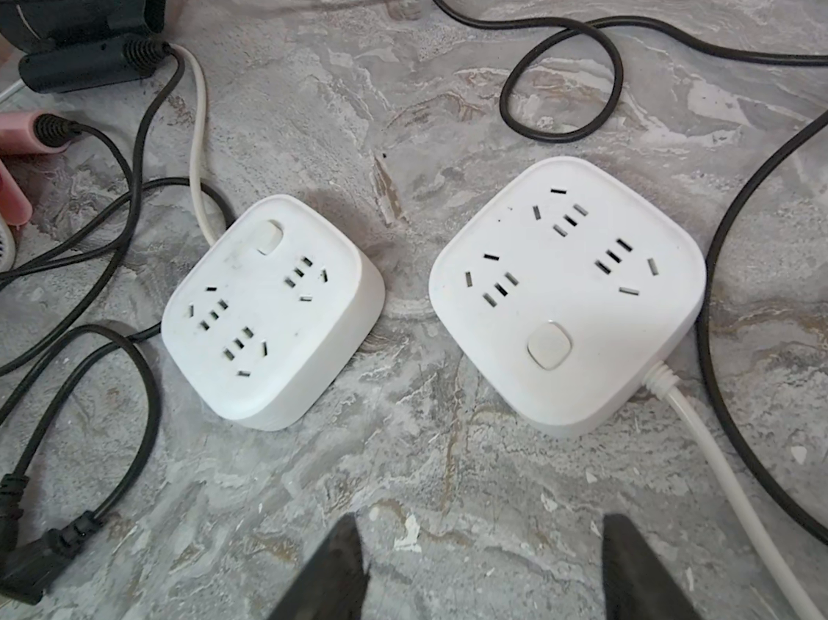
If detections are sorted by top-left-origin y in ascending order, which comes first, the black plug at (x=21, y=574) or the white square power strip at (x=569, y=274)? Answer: the white square power strip
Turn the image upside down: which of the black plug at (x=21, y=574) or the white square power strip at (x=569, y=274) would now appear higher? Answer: the black plug
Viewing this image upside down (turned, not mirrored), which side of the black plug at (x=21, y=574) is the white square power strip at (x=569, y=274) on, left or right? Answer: left
